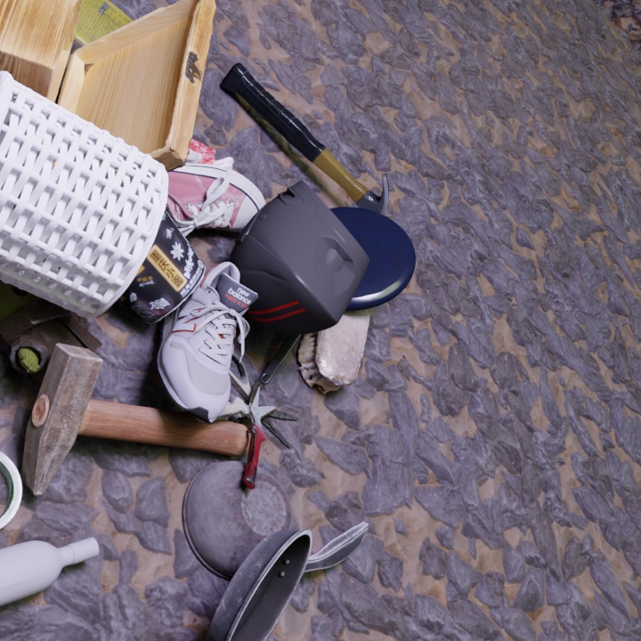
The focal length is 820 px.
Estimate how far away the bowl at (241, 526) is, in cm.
98.1
